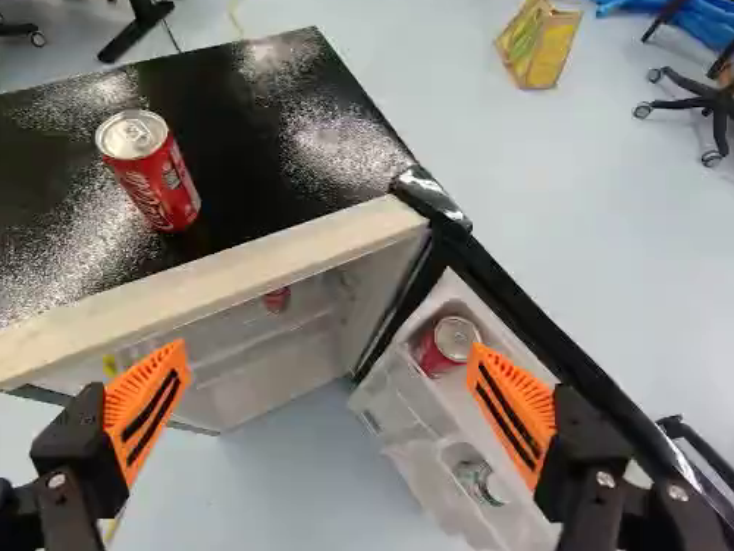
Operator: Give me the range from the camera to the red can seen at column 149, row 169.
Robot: Roughly 28.9 cm
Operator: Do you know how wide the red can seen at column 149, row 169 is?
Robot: Roughly 5.8 cm
